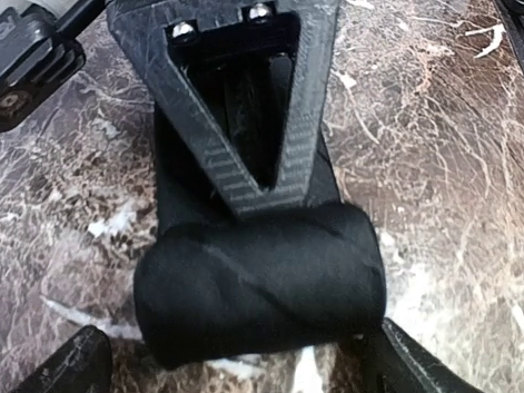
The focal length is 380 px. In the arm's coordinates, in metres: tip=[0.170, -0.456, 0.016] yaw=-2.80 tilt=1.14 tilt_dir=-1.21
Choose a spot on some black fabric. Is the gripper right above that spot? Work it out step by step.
Black fabric: pixel (290, 279)
Spot straight below the gripper: (237, 345)
Error right in the image ~ 0.013 m
Error up in the image ~ 0.010 m
Image right, in the arm's axes = (cos(yaw), sin(yaw)) = (cos(-2.80), sin(-2.80)) = (-0.942, -0.335)
Image up, in the arm's axes = (-sin(yaw), cos(yaw)) = (0.335, -0.942)
Move = error right * image right + error up * image up = 0.013 * (-0.942, -0.335) + 0.010 * (0.335, -0.942) = (-0.009, -0.014) m
New position = tip + move = (0.170, -0.456) + (-0.009, -0.014) = (0.161, -0.470) m
Distance to move = sqrt((-0.009)**2 + (-0.014)**2) = 0.017 m
Lined up (within 0.02 m)? 0.017 < 0.02, so yes
